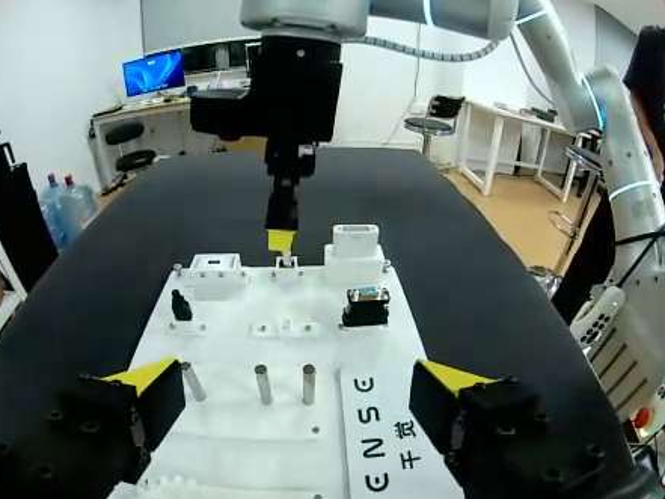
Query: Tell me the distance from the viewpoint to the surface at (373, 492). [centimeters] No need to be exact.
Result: 15 centimeters
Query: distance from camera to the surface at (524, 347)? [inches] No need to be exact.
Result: 10 inches
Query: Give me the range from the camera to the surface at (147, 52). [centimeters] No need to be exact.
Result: 243 centimeters
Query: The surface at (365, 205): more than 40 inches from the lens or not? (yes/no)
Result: no
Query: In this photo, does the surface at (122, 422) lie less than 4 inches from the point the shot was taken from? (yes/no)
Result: yes
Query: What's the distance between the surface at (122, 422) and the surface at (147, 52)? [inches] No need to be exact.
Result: 145 inches
